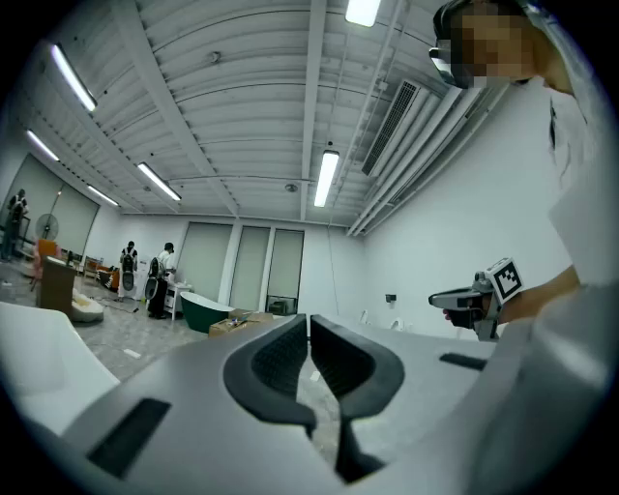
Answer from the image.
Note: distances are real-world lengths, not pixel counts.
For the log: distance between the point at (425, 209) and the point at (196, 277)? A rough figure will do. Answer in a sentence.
It comes to 5.0 m.
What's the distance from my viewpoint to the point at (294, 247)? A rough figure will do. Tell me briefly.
Maybe 3.8 m.
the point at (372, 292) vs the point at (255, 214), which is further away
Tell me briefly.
The point at (255, 214), I'd say.
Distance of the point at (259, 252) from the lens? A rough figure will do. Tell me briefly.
3.7 m.
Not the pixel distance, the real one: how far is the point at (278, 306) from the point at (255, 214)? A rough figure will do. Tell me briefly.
About 2.4 m apart.
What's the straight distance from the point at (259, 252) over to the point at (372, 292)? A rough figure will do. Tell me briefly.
About 2.9 m apart.
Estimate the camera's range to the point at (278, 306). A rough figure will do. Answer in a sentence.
It's about 3.3 m away.
